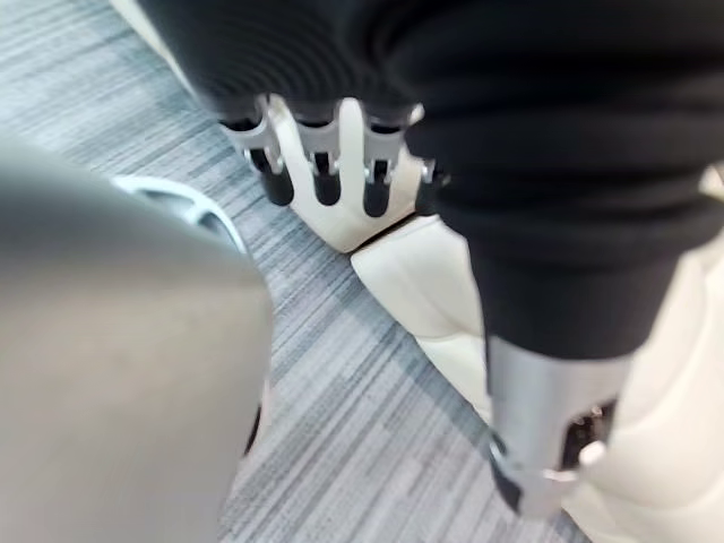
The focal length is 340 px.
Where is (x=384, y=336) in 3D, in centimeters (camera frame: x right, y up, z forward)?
(2.7, -10.7, 66.7)

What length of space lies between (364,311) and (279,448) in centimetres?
27.2

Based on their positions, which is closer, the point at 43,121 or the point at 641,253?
the point at 641,253

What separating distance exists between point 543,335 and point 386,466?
2.059 ft

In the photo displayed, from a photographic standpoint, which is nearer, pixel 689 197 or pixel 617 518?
pixel 689 197

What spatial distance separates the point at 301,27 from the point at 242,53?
14 millimetres

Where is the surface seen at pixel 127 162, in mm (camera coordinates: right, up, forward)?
(-361, 178, 509)

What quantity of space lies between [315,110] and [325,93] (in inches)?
1.54

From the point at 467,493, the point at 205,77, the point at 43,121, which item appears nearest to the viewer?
the point at 205,77

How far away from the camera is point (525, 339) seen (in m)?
0.102

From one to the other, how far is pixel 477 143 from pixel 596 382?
0.078 m

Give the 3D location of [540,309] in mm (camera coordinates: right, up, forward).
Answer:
(47, -8, 93)

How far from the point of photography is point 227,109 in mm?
85

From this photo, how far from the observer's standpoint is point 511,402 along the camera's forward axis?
12.0 cm

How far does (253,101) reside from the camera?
8.4 centimetres

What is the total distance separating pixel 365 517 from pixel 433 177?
633 millimetres

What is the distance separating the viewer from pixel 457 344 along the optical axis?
50.3 cm

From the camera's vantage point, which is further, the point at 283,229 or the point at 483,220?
the point at 283,229

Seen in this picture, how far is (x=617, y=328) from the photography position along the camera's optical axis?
0.089 metres

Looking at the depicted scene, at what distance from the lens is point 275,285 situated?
590mm

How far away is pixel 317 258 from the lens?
2.068 ft

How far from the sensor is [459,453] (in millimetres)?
711

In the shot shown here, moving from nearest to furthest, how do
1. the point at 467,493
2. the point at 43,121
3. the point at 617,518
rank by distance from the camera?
the point at 43,121, the point at 617,518, the point at 467,493
